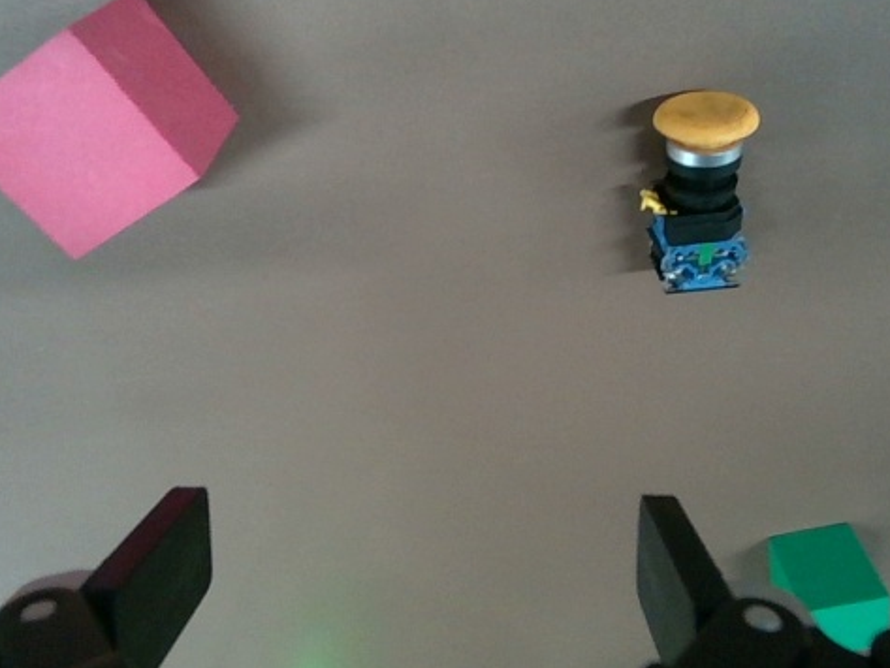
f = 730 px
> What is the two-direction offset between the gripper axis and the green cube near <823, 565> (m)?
right by 0.215 meters and down by 0.138 meters
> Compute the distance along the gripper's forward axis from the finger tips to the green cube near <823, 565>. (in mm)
approx. 246 millimeters
